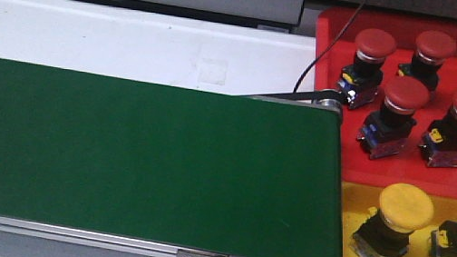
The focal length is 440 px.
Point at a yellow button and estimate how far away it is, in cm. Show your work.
Position in the image: (406, 207)
Edge pixels: (380, 207), (432, 207)
Span in pixels = 432 - 380 = 52 px
Actual span ≈ 3.6 cm
Distance from the camera = focal length * actual span / span in pixels = 440 * 3.6 / 52 = 30.5 cm
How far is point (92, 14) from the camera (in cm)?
55.5
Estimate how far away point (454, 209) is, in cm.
37.7
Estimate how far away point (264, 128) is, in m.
0.362
